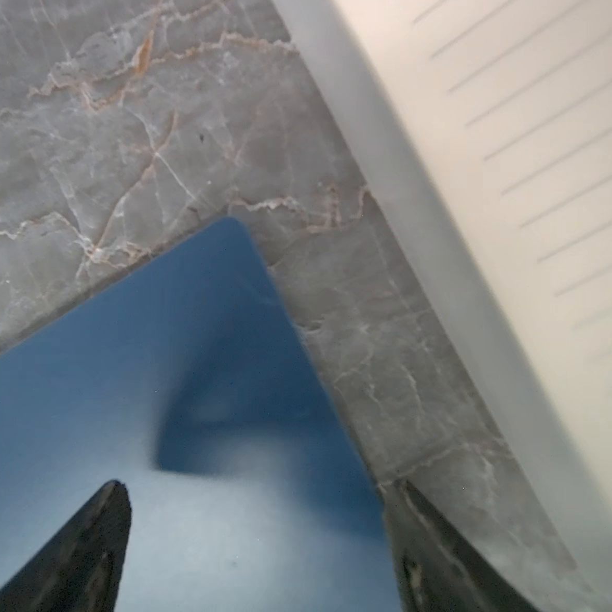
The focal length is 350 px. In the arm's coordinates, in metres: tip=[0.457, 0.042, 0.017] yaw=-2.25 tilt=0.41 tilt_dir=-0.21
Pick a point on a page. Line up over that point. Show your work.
Page: pixel (580, 104)
Going straight down, the gripper lands at: (263, 482)
Error right in the picture ≈ 0.070 m
Error up in the picture ≈ 0.091 m
Picture right, in the arm's axes = (cos(yaw), sin(yaw)) = (cos(-2.25), sin(-2.25)) = (-0.628, -0.778)
Picture up, in the arm's axes = (-sin(yaw), cos(yaw)) = (0.778, -0.628)
Move = error right × picture right + error up × picture up = 0.070 × (-0.628, -0.778) + 0.091 × (0.778, -0.628) = (0.027, -0.112) m
Target = tip + move = (0.457, 0.042) + (0.027, -0.112) = (0.484, -0.070) m
Length of the move = √(0.027² + (-0.112)²) = 0.115 m
Lined up before moving (within 0.02 m)? 0.115 ≥ 0.02, so no
